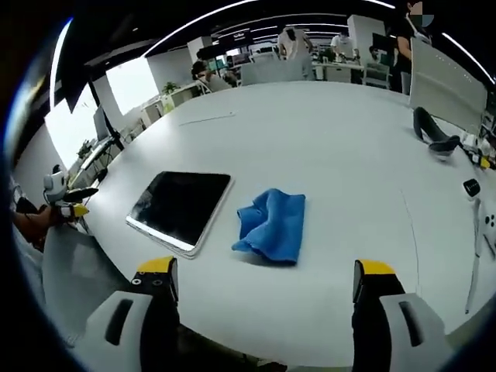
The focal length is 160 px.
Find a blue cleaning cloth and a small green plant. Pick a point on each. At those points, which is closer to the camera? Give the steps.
Blue cleaning cloth: at (271, 232), depth ≈ 17.8 cm
Small green plant: at (169, 87), depth ≈ 348.3 cm
Depths: 17.8 < 348.3
Closer to the camera: blue cleaning cloth
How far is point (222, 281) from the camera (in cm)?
17.5
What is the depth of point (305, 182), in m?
0.263
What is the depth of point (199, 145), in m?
0.437
